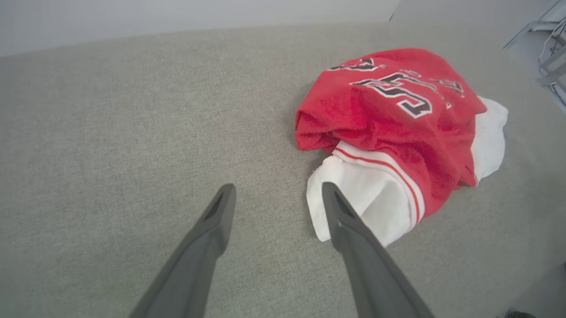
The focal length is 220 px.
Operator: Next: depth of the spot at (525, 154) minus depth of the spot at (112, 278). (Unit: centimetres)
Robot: About 14.0 centimetres.
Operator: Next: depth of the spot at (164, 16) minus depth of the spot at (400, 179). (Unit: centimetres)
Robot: About 23.4 centimetres.
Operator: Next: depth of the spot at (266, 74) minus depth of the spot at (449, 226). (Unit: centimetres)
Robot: About 6.0 centimetres.
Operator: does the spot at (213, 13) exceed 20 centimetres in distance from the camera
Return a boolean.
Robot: True
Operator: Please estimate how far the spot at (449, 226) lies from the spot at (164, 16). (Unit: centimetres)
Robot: About 56.4 centimetres.
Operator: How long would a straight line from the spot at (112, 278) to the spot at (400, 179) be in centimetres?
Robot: About 24.2 centimetres.
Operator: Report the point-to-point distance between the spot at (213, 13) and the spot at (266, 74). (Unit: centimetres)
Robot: About 26.1 centimetres.
